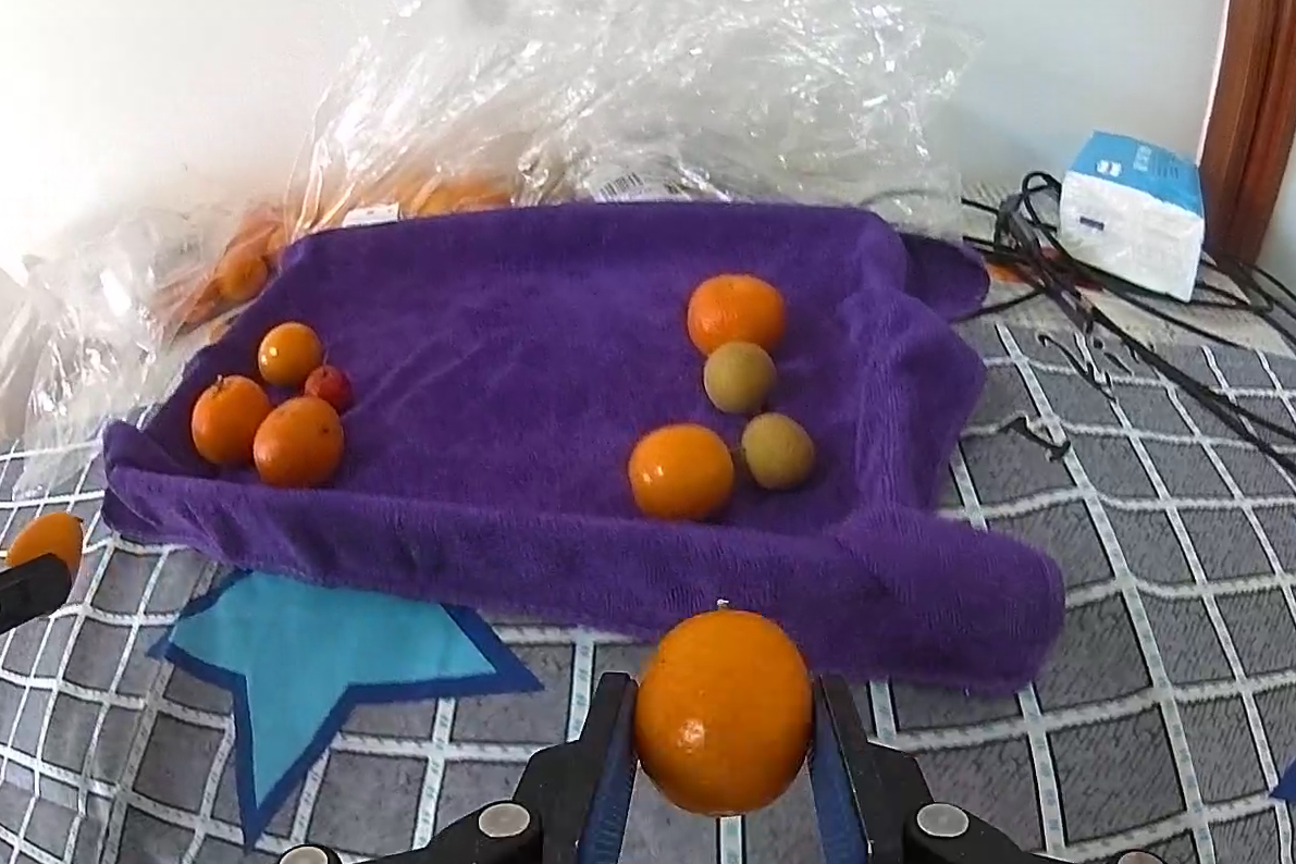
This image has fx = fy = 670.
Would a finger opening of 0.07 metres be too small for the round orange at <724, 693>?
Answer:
no
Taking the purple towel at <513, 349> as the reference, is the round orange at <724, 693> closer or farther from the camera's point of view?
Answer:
closer
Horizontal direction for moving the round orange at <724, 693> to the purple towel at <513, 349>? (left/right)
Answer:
left
